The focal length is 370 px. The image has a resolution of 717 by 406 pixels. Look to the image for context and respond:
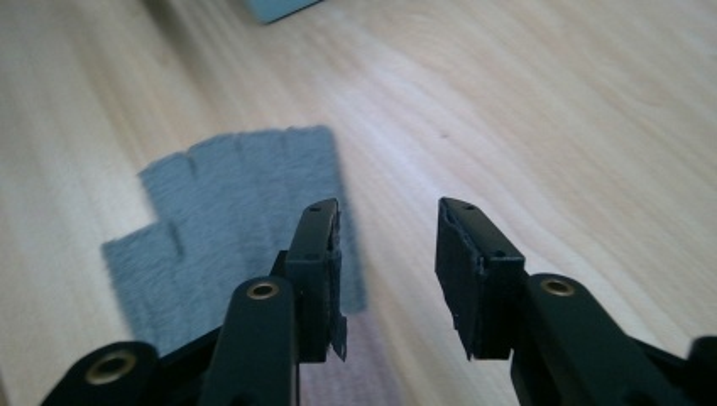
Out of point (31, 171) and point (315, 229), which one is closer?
point (315, 229)

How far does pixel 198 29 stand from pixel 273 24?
4.7 centimetres

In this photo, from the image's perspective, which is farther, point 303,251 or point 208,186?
point 208,186

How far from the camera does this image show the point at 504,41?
23.4 cm

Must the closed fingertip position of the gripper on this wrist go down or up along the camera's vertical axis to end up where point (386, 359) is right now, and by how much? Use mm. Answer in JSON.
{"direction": "down", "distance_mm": 61}

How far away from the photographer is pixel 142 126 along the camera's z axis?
20.3cm

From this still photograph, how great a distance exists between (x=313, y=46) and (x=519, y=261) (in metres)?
0.20

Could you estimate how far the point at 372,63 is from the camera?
8.81 inches

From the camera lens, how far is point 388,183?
0.19 metres

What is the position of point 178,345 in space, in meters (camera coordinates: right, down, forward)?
(-0.076, 0.061, 0.155)

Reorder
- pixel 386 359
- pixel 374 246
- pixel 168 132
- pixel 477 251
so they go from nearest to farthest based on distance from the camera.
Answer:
pixel 477 251 → pixel 386 359 → pixel 374 246 → pixel 168 132

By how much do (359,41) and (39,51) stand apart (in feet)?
0.64

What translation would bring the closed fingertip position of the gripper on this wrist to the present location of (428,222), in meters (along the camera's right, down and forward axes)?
(0.027, 0.003, 0.072)

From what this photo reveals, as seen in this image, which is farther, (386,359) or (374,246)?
(374,246)

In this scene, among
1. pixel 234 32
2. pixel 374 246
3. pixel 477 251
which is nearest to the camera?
pixel 477 251

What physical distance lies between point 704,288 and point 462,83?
15.9 centimetres

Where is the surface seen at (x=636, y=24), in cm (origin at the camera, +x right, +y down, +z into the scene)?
(18.5, -11.9, 24.3)

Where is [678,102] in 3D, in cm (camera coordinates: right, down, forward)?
(19.2, -6.0, 21.9)

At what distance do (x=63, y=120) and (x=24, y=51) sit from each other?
6.2 centimetres

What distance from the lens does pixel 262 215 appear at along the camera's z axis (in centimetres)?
17.6

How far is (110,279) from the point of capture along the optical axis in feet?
0.56

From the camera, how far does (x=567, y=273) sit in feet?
0.58

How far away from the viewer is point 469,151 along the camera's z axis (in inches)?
7.93

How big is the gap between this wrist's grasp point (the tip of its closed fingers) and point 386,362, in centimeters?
7.8

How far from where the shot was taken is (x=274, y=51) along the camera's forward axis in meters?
0.23

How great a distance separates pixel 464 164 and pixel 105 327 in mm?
189

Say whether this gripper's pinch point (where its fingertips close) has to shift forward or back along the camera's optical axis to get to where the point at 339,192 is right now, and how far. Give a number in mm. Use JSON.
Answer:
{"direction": "forward", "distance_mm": 75}
